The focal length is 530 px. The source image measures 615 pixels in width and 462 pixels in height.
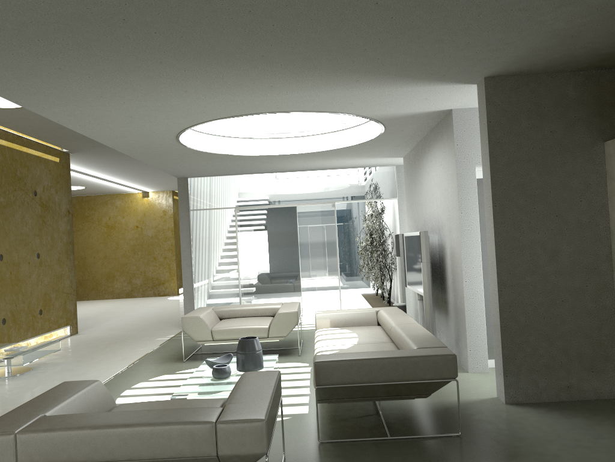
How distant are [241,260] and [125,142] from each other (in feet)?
12.1

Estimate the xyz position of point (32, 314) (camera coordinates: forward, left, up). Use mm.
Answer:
(8245, 4254, -1288)

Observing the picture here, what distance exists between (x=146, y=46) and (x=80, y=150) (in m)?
6.91

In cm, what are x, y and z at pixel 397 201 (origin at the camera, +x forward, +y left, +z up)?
(944, -160, 53)

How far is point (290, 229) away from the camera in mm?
9425

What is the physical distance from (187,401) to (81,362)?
4271mm

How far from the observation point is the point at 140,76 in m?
3.92

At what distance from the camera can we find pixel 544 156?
4408 millimetres

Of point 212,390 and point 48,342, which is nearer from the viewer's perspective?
point 212,390

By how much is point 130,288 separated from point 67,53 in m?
14.2

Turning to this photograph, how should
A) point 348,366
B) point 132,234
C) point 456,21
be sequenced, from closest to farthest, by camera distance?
point 456,21 → point 348,366 → point 132,234

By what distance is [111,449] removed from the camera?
101 inches

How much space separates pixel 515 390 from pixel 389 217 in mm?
6445

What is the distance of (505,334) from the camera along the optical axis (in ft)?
14.4

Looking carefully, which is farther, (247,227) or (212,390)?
(247,227)

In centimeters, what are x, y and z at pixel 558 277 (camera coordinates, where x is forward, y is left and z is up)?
(439, -206, -38)

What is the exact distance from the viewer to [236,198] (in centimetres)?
949

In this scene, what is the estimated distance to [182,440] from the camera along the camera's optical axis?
8.44ft

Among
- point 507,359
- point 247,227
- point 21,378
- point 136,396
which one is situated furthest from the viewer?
point 247,227

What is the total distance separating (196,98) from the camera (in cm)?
457

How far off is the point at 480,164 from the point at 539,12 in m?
2.40

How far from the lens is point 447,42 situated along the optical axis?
141 inches

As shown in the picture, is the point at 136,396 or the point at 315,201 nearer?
the point at 136,396
